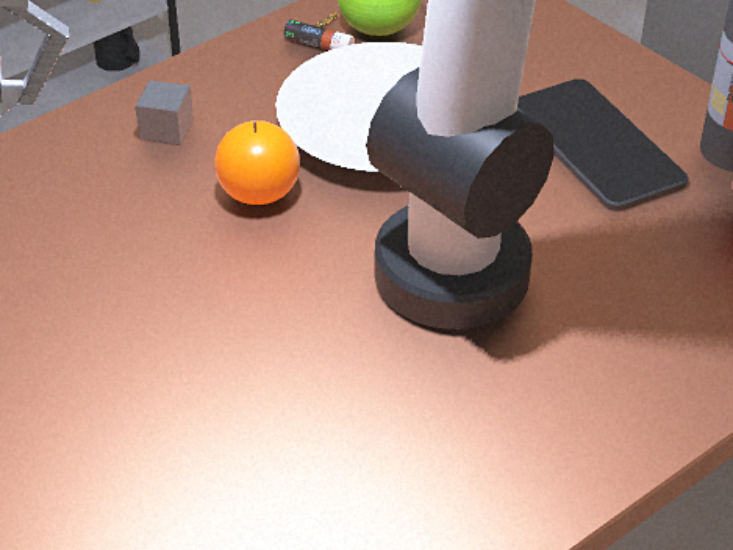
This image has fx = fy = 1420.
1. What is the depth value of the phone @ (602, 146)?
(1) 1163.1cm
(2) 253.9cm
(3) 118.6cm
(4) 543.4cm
3
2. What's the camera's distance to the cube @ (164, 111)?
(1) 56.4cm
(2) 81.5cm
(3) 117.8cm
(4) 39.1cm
3
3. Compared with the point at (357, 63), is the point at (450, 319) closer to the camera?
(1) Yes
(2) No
1
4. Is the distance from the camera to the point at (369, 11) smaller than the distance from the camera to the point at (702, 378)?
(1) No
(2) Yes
1
